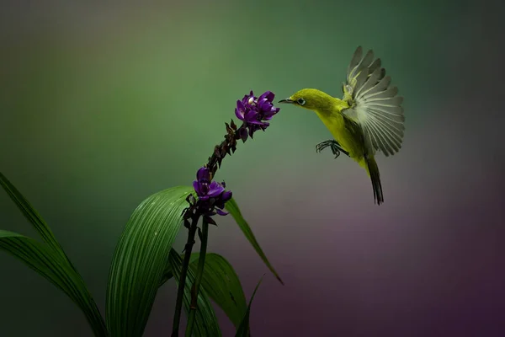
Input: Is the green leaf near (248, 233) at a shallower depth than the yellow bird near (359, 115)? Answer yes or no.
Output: Yes
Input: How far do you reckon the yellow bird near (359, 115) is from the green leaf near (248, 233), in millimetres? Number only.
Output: 128
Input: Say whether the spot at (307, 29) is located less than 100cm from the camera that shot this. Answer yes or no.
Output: Yes
